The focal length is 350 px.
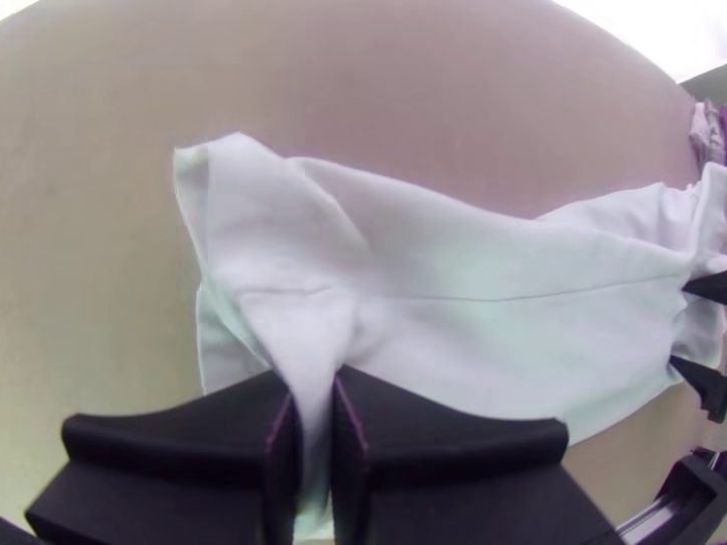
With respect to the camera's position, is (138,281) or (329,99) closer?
(138,281)

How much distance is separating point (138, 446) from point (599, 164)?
12.80 inches

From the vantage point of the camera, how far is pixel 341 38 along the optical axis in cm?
17.7

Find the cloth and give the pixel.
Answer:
(459,283)

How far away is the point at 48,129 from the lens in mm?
128

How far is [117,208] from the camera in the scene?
5.59 inches

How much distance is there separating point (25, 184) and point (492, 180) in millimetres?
281

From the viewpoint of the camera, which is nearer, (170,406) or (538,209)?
(170,406)

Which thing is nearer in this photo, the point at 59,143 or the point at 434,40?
the point at 59,143

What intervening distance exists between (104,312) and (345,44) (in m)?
0.203

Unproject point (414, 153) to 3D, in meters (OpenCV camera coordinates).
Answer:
(0.030, -0.066, 0.185)

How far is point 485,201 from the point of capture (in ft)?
0.644

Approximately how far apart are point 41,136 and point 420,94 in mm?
231

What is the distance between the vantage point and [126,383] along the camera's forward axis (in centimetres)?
14.0

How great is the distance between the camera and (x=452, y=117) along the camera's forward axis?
0.636 feet

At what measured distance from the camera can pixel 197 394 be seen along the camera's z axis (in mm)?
150

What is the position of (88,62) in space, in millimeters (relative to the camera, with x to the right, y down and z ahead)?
(-163, -135, 134)

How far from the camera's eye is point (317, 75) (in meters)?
0.172
